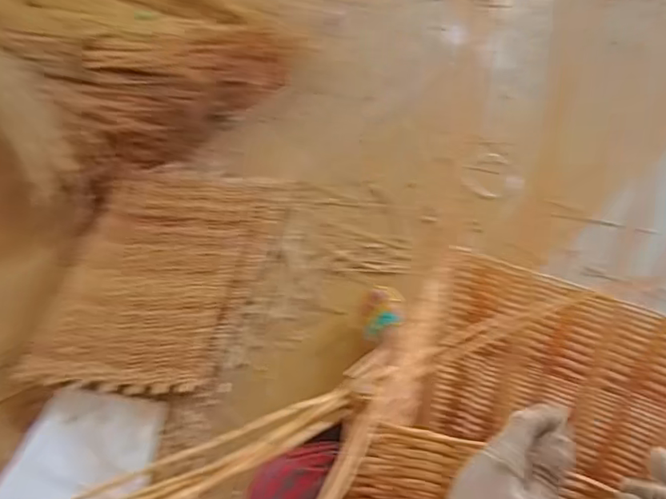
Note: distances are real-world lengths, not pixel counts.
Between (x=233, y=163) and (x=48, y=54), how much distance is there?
0.58 metres

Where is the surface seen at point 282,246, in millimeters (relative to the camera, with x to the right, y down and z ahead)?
(-108, -6, 1214)

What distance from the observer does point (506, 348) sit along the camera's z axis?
0.81 m

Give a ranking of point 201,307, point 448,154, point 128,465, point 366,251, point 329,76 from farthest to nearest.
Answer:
point 329,76 → point 448,154 → point 366,251 → point 201,307 → point 128,465

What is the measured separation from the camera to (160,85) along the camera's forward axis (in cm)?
132.5

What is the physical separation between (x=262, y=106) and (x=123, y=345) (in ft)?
2.42

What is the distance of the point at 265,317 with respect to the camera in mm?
1119

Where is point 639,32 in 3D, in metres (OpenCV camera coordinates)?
(0.918, -0.652, 1.648)

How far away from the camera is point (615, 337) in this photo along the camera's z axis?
0.73 metres

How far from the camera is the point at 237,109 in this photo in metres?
1.48

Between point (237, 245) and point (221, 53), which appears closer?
point (237, 245)

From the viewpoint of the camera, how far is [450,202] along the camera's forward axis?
1.26 meters

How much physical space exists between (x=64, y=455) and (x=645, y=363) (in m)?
0.92

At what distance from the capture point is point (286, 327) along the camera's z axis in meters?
1.11

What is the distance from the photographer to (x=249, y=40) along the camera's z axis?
137.6 centimetres

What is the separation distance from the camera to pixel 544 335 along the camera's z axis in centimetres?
77.5

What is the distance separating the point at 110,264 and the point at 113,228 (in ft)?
0.31

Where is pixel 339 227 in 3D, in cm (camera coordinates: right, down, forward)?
(1.4, -4.9, 125.1)

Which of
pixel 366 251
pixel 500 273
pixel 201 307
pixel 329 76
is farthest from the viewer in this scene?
pixel 329 76

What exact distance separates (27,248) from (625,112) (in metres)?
1.72

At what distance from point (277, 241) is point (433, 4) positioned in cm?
91.1

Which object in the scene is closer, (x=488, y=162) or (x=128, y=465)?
(x=128, y=465)

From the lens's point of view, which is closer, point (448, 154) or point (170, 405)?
point (170, 405)
